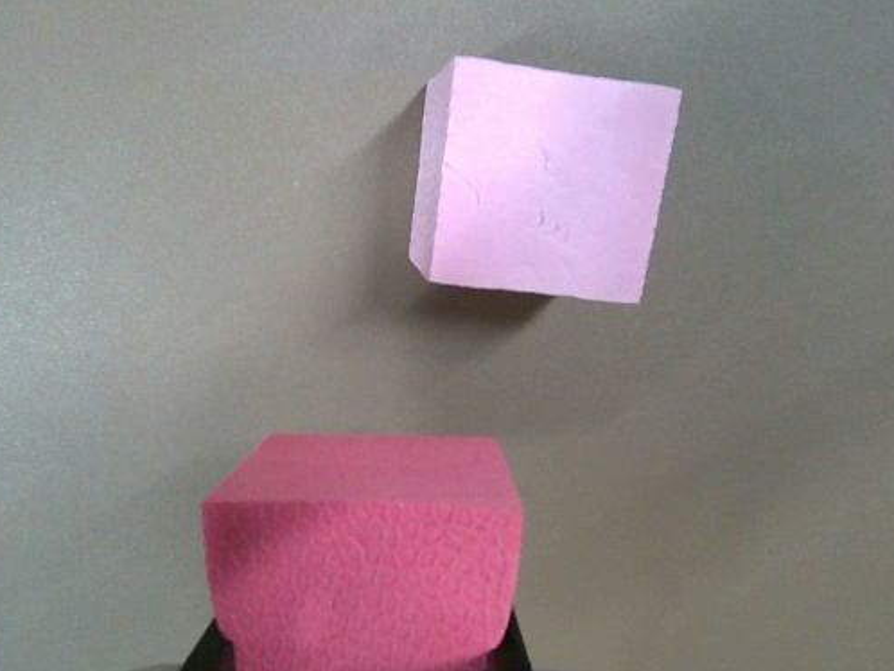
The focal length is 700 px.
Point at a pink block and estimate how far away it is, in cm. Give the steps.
Position in the image: (543, 162)
Edge pixels: (523, 290), (556, 72)
Size in the image = √((556 − 523)² + (290 − 72)²) = 220 px
Real size ≈ 5.8 cm
Distance from the camera = focal length × real size ÷ size in the image = 700 × 5.8 ÷ 220 = 18.5 cm
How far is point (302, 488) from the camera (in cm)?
13.5
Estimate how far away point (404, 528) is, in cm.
12.8
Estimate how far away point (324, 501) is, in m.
0.127
